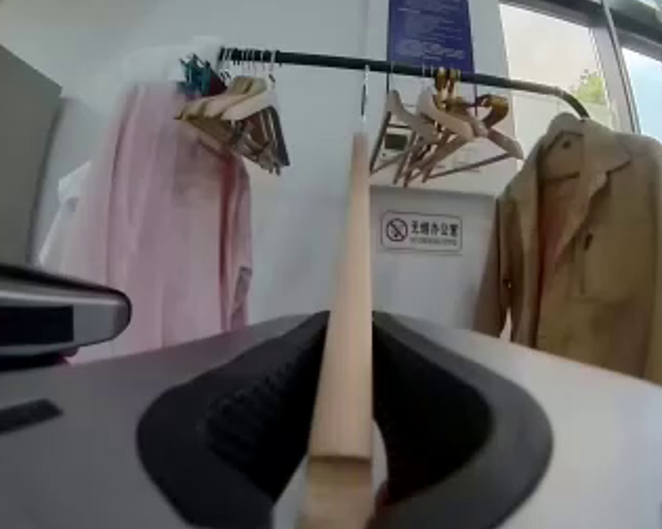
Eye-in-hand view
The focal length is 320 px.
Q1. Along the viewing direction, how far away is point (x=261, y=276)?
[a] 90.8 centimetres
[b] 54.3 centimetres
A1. a

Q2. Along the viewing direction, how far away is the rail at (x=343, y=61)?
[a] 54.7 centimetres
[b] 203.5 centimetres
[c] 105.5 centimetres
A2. a

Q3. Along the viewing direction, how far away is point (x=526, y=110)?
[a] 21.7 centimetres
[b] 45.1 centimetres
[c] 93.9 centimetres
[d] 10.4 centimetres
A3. c

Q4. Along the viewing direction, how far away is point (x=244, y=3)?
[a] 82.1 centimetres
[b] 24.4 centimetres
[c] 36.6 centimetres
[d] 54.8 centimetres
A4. a

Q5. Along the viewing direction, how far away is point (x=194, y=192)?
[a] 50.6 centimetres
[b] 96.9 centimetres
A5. a

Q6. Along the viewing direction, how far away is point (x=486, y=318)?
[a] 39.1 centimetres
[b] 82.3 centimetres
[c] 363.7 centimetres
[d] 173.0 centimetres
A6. b

